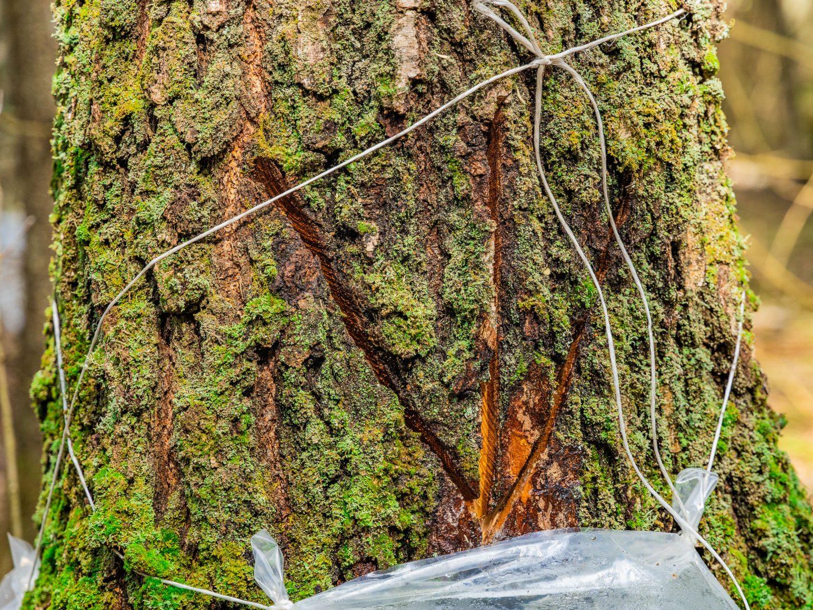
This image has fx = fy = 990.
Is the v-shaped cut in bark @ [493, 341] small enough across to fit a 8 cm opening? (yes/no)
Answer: no
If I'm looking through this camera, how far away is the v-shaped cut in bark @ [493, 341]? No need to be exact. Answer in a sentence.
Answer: From where the picture was taken, the v-shaped cut in bark @ [493, 341] is about 57 cm away.
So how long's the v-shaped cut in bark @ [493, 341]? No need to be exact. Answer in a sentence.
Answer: The true length of the v-shaped cut in bark @ [493, 341], not its pixel size, is 24 cm.
